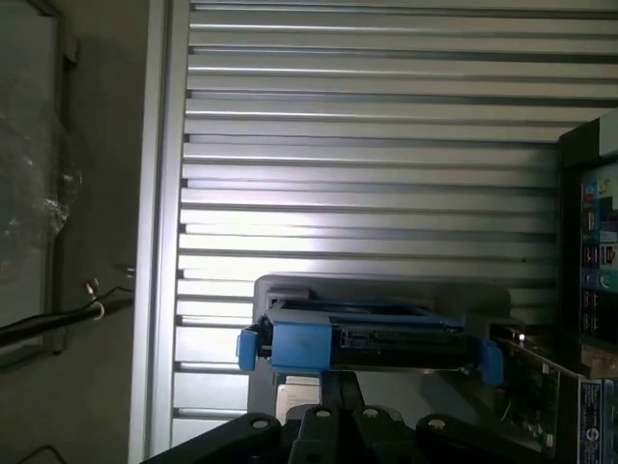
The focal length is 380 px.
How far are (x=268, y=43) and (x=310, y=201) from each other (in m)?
0.147

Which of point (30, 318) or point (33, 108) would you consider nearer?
point (30, 318)

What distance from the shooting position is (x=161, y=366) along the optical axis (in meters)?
0.326

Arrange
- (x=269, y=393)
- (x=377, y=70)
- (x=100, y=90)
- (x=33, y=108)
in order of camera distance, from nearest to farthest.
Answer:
(x=269, y=393) < (x=377, y=70) < (x=33, y=108) < (x=100, y=90)

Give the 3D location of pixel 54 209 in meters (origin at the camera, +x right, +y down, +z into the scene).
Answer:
(-0.715, -0.077, 1.060)

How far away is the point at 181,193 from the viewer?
0.334 m

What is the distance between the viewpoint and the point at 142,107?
1.168 meters

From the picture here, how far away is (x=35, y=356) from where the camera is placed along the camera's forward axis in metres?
1.125

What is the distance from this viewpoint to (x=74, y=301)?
114.7 cm

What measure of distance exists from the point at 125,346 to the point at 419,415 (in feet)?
3.549

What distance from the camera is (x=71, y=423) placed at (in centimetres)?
115.3

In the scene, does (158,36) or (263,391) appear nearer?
(263,391)

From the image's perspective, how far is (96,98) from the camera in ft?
3.872

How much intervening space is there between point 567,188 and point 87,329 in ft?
4.190

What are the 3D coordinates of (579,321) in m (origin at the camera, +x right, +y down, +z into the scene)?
(0.218, 0.068, 0.301)

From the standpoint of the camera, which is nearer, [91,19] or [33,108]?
[33,108]

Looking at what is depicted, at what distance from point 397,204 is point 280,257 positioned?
11.0 cm

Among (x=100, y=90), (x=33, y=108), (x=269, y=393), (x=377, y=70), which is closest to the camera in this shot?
(x=269, y=393)

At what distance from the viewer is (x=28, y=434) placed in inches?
45.61

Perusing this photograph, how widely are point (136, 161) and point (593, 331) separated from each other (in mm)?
1181

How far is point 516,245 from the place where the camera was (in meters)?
0.323

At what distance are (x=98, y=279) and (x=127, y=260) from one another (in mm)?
108

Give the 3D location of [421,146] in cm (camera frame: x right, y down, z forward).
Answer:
(9.8, -7.8, 32.8)
